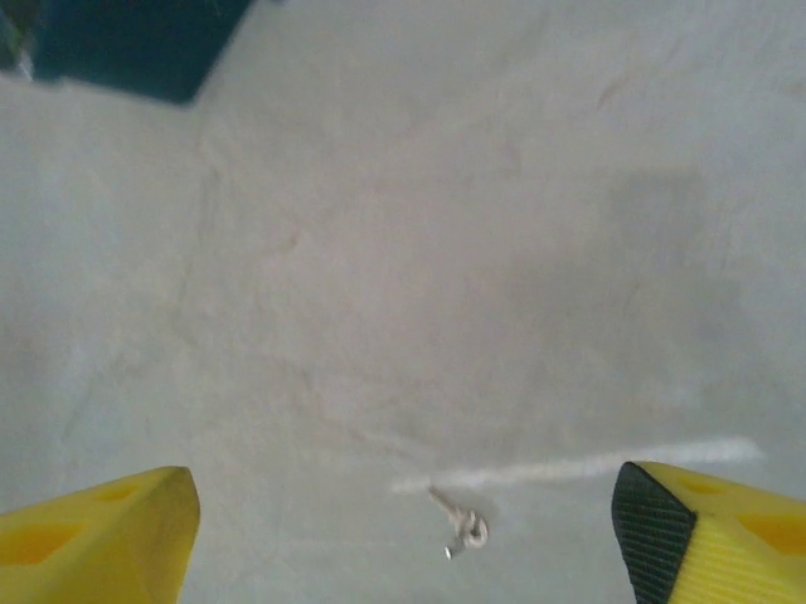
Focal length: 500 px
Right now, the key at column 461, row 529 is 5.3 inches from the gripper tips.
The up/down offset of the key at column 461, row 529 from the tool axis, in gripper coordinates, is 4.2 inches down.
